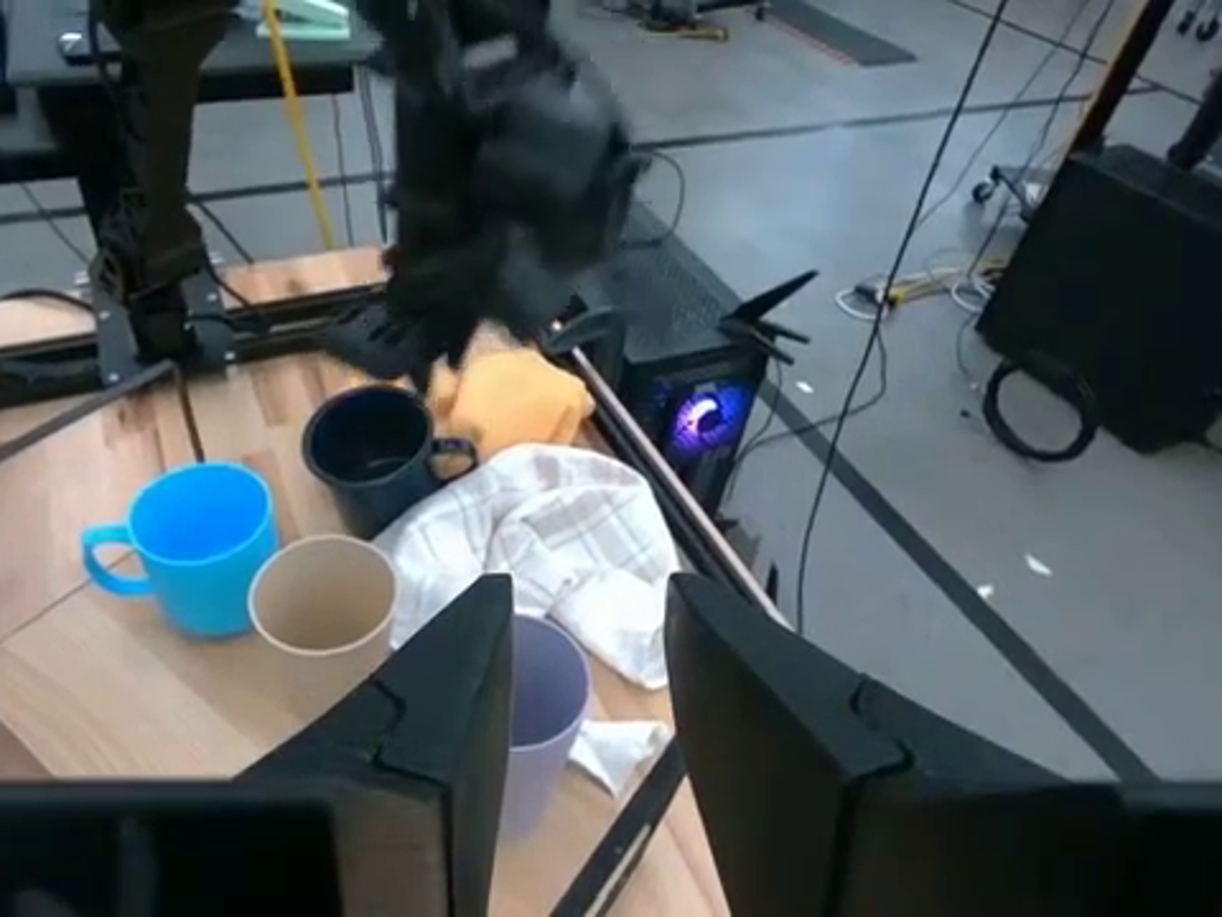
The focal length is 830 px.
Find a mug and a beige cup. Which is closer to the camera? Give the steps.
Mug: at (199, 531), depth ~ 56.4 cm
Beige cup: at (322, 587), depth ~ 50.1 cm
Compare the depths: 50.1 < 56.4
Closer: beige cup
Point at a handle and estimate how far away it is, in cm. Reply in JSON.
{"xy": [103, 533], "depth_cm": 51.2}
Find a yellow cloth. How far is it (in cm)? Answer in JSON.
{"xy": [510, 403], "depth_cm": 73.4}
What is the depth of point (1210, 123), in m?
2.120
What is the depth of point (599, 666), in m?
0.618
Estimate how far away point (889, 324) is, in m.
2.523
